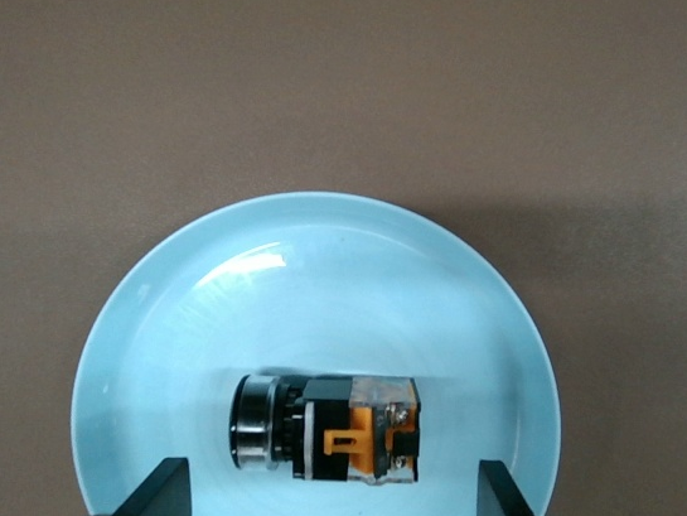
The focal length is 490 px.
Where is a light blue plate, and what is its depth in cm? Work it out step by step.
Pixel: (291, 283)
Opposite edges: (75, 396), (556, 396)
Apparent size = 556 - 75 = 481 px
Physical size ≈ 17.9 cm
Depth = focal length * physical size / apparent size = 490 * 17.9 / 481 = 18.2 cm
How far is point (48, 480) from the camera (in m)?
0.205
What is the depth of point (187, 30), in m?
0.183
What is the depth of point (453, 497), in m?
0.197
